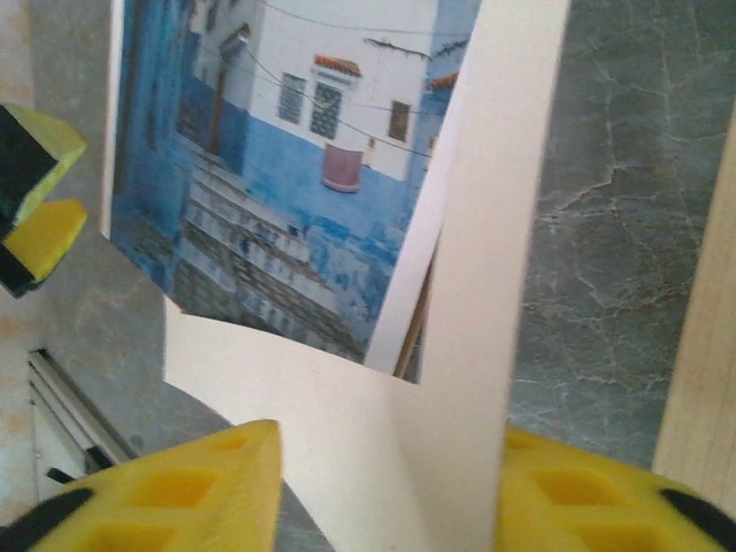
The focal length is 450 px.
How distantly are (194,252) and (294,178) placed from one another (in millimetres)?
105

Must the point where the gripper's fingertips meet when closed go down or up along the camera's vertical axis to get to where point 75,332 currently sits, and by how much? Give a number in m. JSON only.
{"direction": "down", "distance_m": 0.027}

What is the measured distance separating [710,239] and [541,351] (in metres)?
0.06

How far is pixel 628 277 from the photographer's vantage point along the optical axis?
131 mm

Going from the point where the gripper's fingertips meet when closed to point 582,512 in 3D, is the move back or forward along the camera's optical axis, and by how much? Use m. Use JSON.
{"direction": "back", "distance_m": 0.034}

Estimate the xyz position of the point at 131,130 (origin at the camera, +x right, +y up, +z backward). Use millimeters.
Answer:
(-172, 101, -318)

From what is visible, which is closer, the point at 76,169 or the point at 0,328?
the point at 76,169

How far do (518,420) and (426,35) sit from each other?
14.1cm

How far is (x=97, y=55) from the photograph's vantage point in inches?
13.45

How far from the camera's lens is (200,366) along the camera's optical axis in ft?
0.96

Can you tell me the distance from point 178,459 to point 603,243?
124mm

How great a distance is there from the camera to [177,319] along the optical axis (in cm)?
30.7

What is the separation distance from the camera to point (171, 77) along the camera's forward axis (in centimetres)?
27.4

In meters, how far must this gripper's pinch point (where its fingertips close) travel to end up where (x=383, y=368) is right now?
0.10

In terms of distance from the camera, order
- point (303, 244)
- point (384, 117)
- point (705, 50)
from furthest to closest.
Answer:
point (303, 244) > point (384, 117) > point (705, 50)

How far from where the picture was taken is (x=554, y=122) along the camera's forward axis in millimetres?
139

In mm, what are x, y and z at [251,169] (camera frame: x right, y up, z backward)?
(-63, 54, -234)

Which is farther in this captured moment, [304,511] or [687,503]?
[304,511]

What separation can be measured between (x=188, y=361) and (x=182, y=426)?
0.186 ft

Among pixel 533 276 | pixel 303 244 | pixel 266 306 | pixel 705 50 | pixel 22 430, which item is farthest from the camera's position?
pixel 22 430

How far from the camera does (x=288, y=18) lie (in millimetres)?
204

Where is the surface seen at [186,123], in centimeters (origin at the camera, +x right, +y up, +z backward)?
(-11.2, 9.0, -27.0)

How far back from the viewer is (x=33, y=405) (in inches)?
23.28

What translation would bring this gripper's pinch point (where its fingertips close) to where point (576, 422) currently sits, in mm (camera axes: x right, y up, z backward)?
(66, -14, -52)

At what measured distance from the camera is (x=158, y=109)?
290 millimetres

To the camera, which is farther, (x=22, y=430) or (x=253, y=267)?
(x=22, y=430)

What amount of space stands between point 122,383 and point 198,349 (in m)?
0.15
